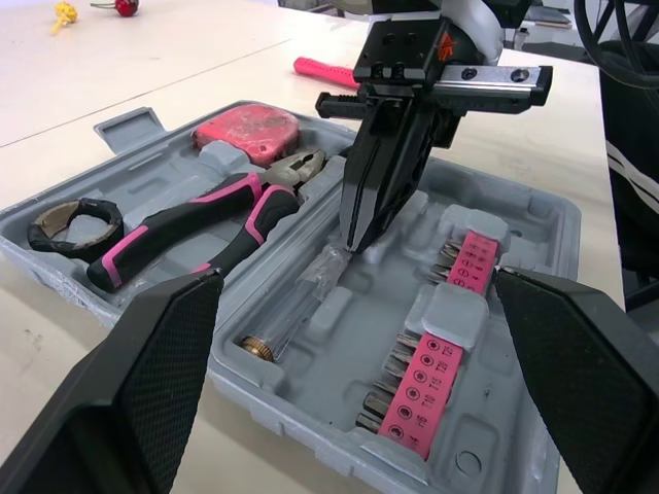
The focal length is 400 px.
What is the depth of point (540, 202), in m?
0.242
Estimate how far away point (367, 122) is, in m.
0.194
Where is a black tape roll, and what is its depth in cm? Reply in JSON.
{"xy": [71, 221], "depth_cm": 21.0}
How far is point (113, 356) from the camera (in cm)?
6.2
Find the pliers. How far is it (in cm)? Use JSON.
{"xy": [189, 230], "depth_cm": 20.8}
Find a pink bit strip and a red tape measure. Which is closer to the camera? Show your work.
Pink bit strip: at (432, 356), depth ≈ 15.3 cm
Red tape measure: at (247, 131), depth ≈ 28.2 cm
Compare the depths: 15.3 < 28.2
Answer: pink bit strip
